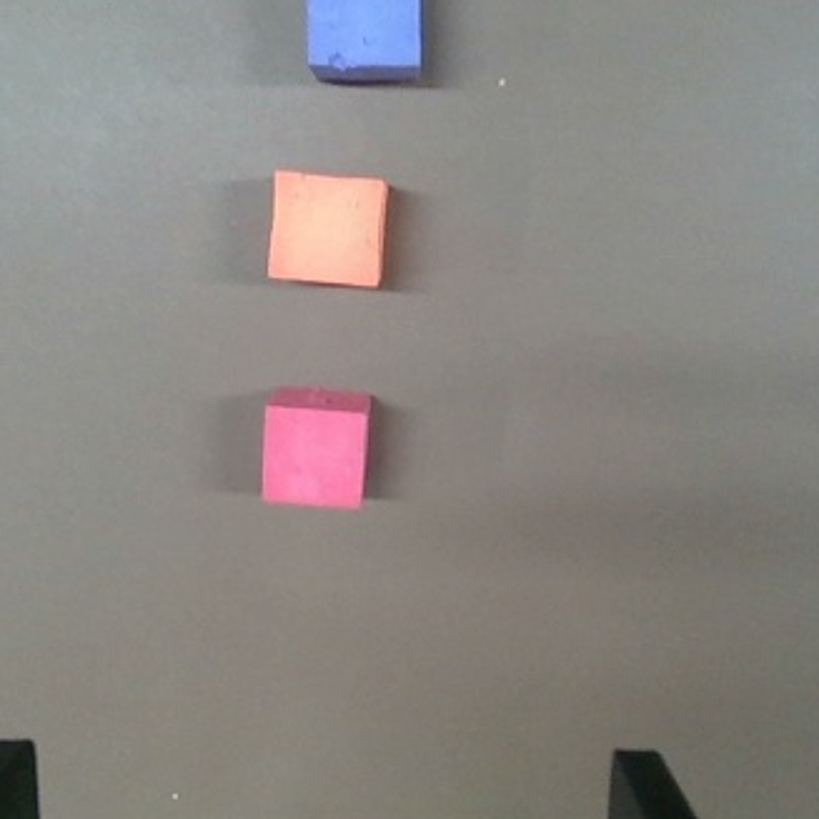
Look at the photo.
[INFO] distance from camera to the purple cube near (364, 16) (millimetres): 520
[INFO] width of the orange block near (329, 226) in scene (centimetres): 6.6
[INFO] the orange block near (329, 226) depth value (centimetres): 54.7
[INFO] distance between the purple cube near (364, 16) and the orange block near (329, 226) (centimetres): 11.3
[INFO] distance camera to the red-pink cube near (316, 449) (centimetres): 57.6
